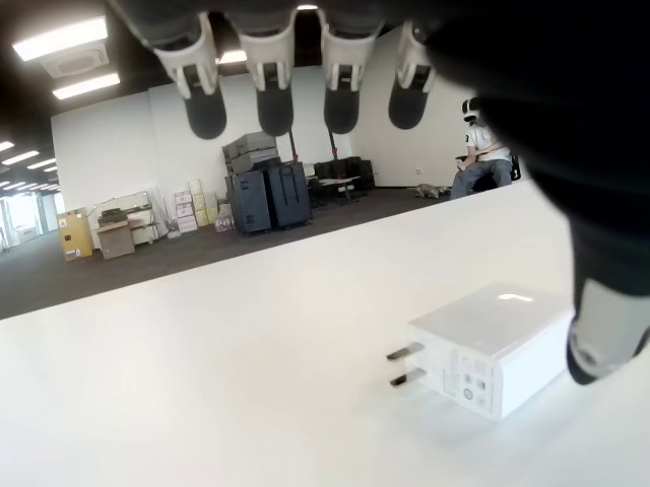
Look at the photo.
- What's the length of the vector from the spot at (70, 471) to the charger near (490, 348) in inches? Round it. Digits only.
= 7
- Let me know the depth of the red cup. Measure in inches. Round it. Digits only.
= can't see any red cup
